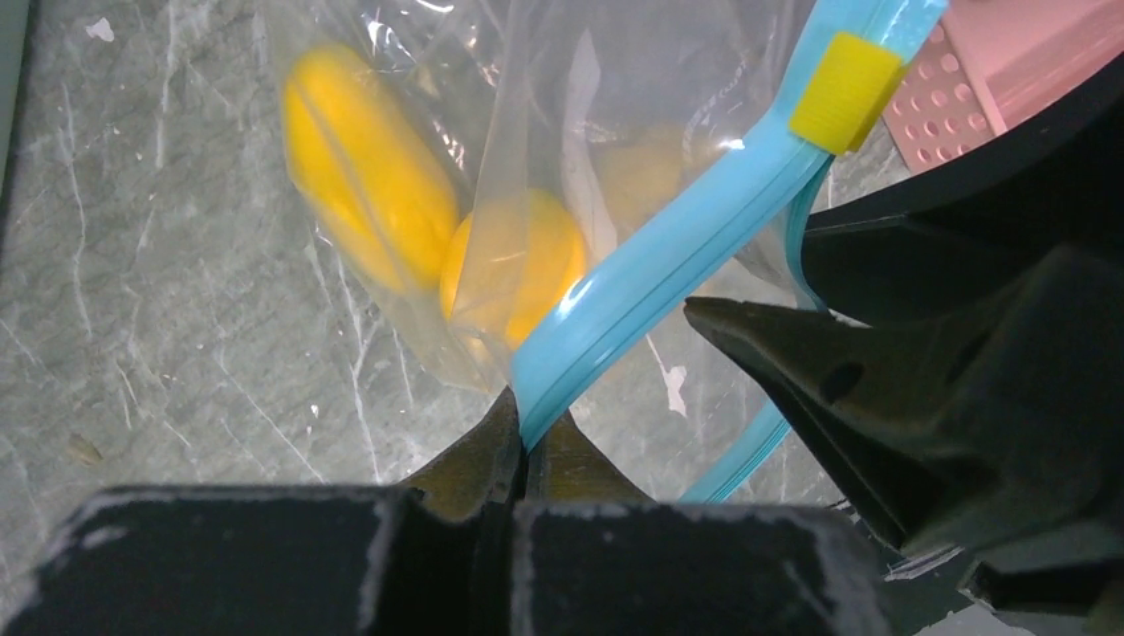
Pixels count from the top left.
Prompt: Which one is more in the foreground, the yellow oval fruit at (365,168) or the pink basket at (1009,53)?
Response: yellow oval fruit

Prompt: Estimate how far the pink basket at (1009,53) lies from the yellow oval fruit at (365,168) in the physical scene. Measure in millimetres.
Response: 361

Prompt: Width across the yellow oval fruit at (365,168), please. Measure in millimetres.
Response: 65

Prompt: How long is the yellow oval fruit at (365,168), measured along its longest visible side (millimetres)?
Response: 128

